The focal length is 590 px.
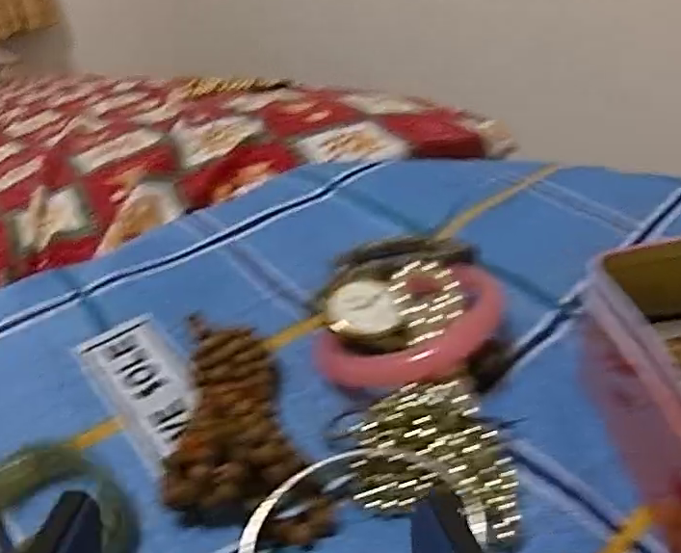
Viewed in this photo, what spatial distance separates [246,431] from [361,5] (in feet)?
5.099

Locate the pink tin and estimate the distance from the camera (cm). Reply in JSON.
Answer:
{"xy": [631, 426], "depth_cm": 16.9}

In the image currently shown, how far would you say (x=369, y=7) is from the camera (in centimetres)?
149.7

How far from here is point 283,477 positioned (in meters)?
0.171

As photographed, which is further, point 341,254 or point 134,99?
point 134,99

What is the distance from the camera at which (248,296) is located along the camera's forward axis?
0.271m

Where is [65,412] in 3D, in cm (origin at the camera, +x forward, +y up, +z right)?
(20.8, -5.2, -10.7)

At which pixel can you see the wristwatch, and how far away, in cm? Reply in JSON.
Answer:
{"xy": [363, 303], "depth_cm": 23.8}

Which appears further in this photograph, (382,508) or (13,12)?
(13,12)

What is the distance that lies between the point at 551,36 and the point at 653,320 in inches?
47.01

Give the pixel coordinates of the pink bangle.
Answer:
(456, 345)

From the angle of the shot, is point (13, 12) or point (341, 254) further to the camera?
point (13, 12)

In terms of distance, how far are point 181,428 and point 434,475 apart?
0.314ft

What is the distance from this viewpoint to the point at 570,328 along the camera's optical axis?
23.4 cm

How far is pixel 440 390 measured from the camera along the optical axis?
0.194 m

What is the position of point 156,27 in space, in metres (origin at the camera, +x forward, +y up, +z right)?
(2.150, 1.022, -0.696)

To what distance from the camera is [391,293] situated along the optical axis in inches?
9.57

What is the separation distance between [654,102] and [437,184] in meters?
1.064

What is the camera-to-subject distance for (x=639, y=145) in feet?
3.903

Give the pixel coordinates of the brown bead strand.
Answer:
[233, 436]

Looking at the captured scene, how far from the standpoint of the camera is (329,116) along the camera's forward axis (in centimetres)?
52.1
